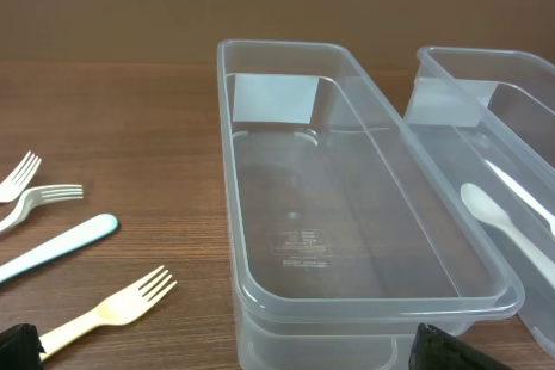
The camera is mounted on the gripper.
What's the distance between the gripper's fingertips and the container at pixel (368,259)? (Unit: mm) A rough figure will do.
Answer:
244 mm
how far do the fingers have to go forward to get to the white fork at pixel (5,192)
(Unit: mm) A rough figure will do.
Answer:
239 mm
left or right of the gripper, the white fork at pixel (5,192)?
Answer:
left
